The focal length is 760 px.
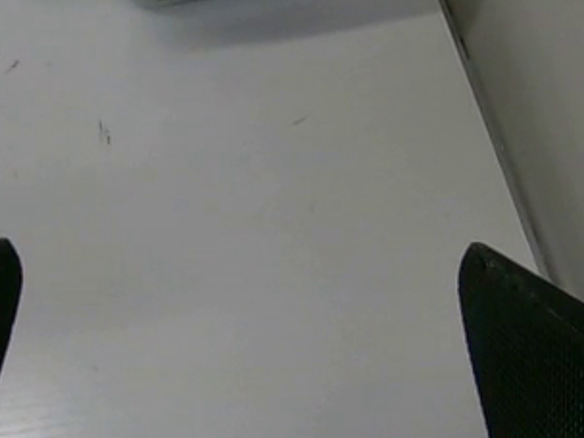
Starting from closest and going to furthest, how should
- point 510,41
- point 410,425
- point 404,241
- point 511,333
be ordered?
point 511,333 < point 410,425 < point 404,241 < point 510,41

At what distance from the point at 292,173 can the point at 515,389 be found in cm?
33.8

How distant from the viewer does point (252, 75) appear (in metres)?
0.468

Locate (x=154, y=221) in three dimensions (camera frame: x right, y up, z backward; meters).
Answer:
(-0.079, -0.001, -0.435)

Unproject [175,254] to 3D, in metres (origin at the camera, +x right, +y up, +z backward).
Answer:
(-0.066, -0.020, -0.430)

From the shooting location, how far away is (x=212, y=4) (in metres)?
0.482

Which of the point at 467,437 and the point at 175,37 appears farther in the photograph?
the point at 175,37

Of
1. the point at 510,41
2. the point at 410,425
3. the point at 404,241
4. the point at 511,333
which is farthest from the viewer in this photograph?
the point at 510,41

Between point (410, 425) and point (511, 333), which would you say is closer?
point (511, 333)

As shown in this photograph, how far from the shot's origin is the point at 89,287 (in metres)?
0.421

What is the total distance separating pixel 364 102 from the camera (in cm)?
46.9

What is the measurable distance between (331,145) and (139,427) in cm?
19.4

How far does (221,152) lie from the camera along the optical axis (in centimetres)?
45.1

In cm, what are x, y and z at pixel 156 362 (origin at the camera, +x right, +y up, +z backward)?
(-7.3, -7.7, -41.2)

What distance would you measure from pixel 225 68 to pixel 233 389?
0.638 ft

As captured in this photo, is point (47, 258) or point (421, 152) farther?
point (421, 152)

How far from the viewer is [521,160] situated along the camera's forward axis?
0.495 m

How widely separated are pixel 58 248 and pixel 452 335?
0.226 metres

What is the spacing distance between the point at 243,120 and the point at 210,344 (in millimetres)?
136

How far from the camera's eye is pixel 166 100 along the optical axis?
45.8 cm

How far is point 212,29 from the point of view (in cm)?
47.6

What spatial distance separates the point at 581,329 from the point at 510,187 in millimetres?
378

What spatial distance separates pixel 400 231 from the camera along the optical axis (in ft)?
1.460
